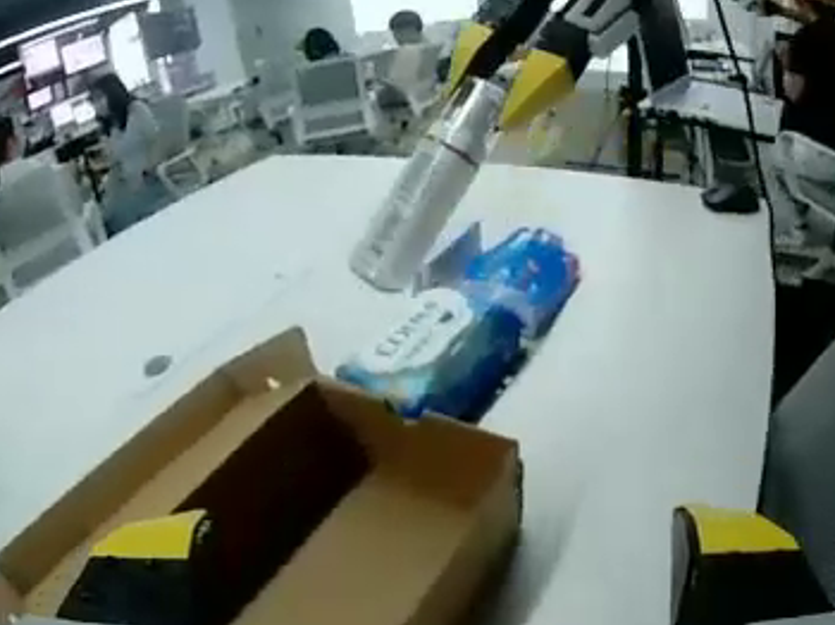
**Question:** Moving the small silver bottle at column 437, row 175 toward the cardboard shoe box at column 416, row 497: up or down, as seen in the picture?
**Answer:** down

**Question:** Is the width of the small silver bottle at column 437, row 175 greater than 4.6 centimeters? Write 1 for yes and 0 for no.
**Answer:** 0

